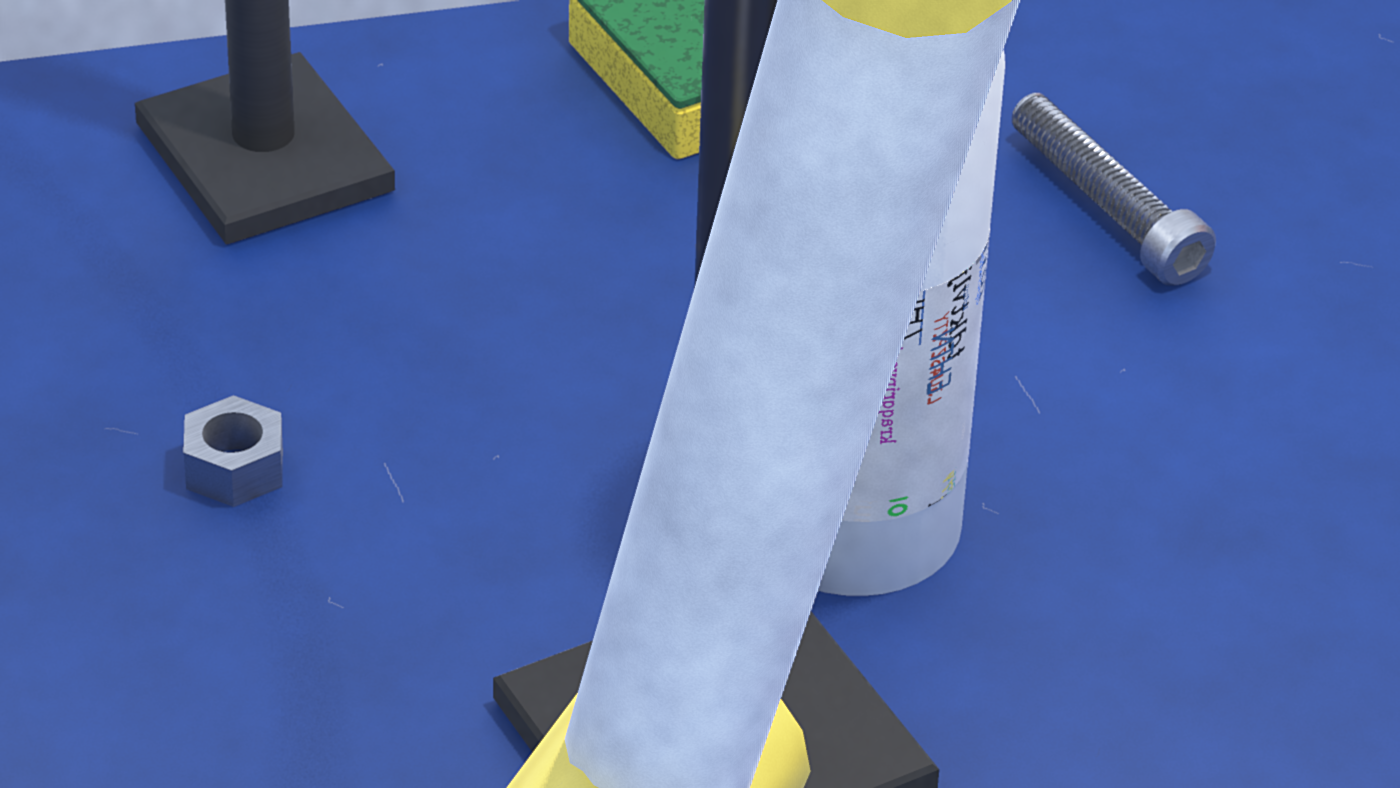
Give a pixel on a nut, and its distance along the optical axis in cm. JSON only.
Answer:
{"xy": [233, 433], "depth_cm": 174.8}

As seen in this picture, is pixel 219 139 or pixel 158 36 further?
pixel 158 36

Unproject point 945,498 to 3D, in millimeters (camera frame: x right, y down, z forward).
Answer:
(96, 41, 1688)

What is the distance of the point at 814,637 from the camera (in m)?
1.662

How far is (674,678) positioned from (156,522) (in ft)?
1.556

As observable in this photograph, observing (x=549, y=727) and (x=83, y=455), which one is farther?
(x=83, y=455)

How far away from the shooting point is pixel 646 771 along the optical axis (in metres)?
1.329

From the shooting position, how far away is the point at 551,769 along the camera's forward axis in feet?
4.456

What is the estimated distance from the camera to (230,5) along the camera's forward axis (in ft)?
5.996

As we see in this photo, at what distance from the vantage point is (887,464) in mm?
1655

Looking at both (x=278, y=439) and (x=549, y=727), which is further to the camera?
(x=278, y=439)

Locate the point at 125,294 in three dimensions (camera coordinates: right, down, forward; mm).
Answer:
(-242, -42, 1824)

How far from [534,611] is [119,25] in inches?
29.62

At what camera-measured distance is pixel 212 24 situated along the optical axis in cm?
235.4

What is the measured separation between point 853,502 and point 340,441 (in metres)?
0.226

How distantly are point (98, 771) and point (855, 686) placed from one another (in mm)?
287

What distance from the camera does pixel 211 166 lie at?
1866 millimetres

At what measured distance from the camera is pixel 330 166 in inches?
73.55
